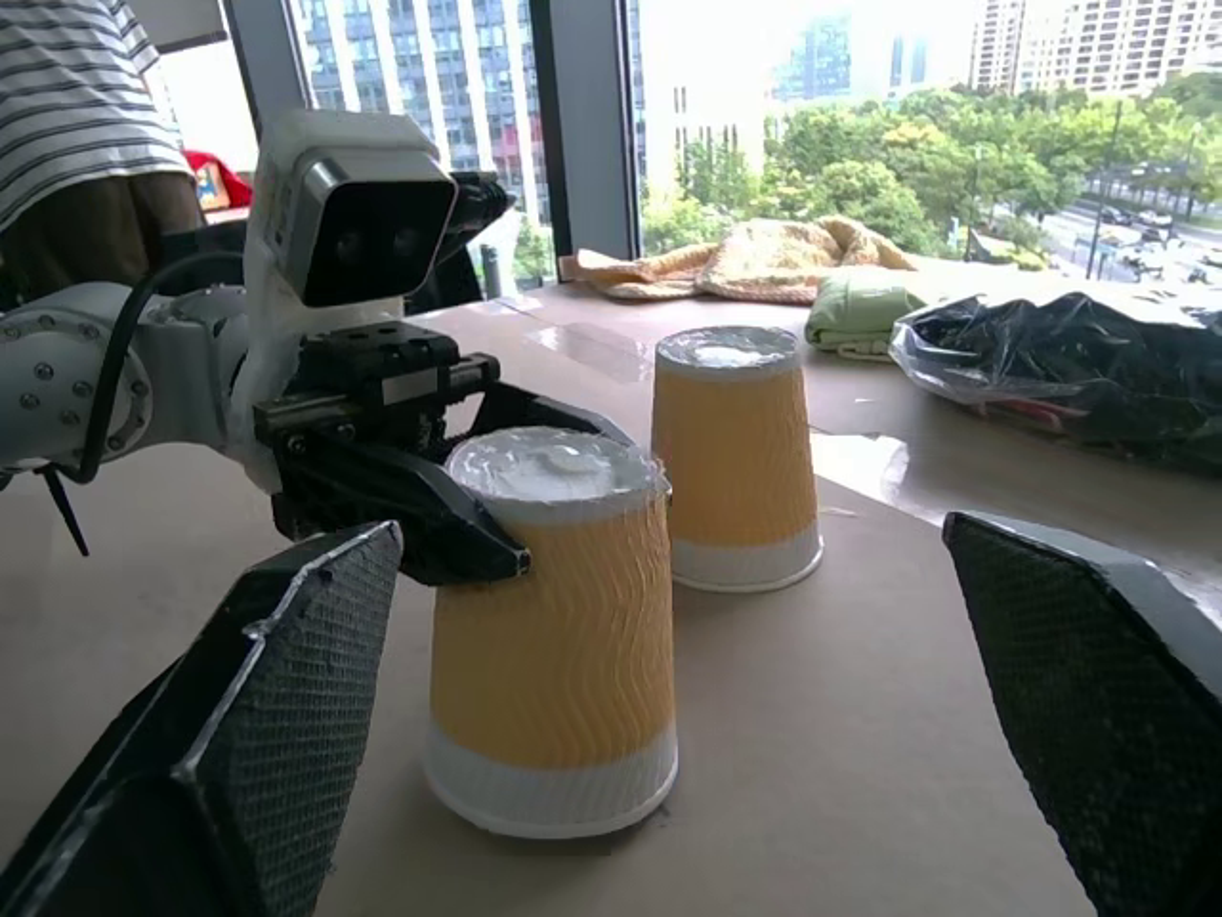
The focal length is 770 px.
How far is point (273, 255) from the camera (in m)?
0.212
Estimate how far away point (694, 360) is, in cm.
27.4
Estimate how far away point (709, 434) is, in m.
0.274
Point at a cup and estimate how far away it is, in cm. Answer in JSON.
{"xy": [554, 744], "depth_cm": 18.5}
